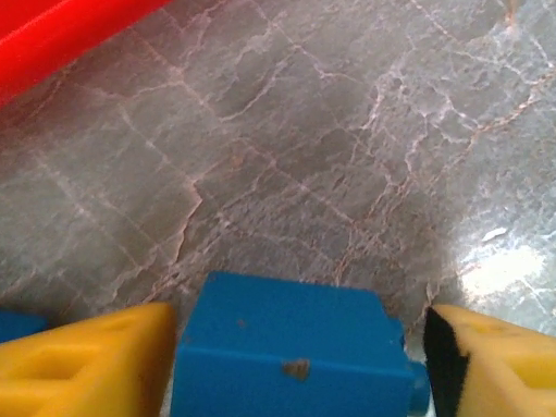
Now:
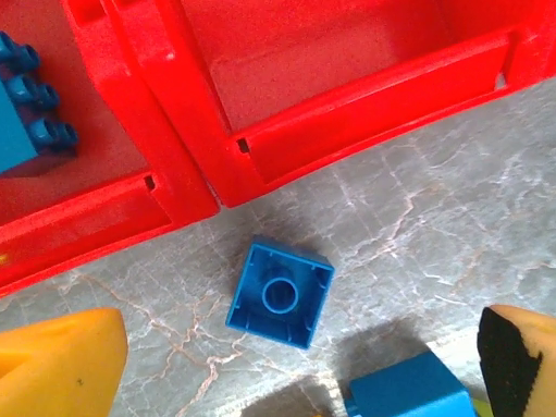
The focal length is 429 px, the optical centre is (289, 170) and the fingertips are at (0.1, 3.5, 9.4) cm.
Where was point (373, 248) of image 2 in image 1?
[144, 284]
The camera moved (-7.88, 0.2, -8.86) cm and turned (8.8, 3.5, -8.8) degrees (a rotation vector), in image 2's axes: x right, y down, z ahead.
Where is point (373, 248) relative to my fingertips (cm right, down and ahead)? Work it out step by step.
Match in image 1: (144, 284)
Lens distortion: small
Without the rotation = (144, 284) rotated by (-8.8, -3.5, 8.8) degrees = (83, 334)
Parallax in x = 83 - 373 = -290 px
Pixels from centre = 83 - 289 = -206 px
Depth = (focal length * move right - pixels from centre * move ahead) / parallax = (429 * (-7.88) - (-206) * (-8.86)) / (-290) = (-3380.52 - 1825.16) / (-290) = -5205.68 / (-290) = 18.0 cm
Right of the camera = (x - centre x) * depth / focal length = (373 - 289) * 18.0 / 429 = 3.5 cm
Down from the camera = (y - centre y) * depth / focal length = (248 - 170) * 18.0 / 429 = 3.3 cm
Offset = (right, down, depth) - fingertips = (3.5, 3.3, 18.0) - (0.1, 3.5, 9.4) = (3.4, -0.2, 8.6) cm
Between the fingers? no
